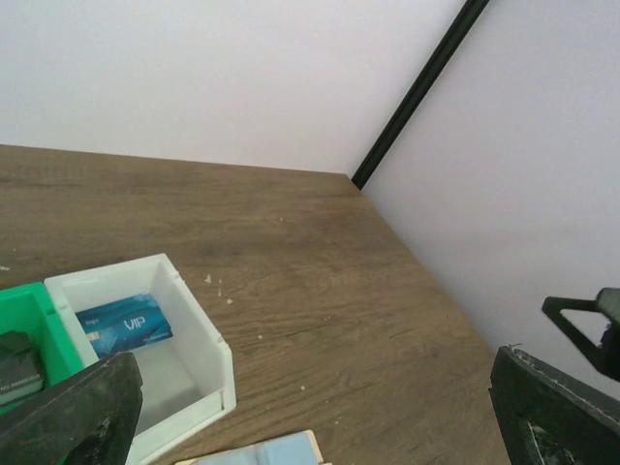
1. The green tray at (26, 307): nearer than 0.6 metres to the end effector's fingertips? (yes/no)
yes
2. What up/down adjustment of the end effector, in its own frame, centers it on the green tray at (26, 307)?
down by 0.128 metres
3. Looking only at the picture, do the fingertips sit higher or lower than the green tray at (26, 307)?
lower
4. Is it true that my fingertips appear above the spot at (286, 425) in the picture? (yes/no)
yes
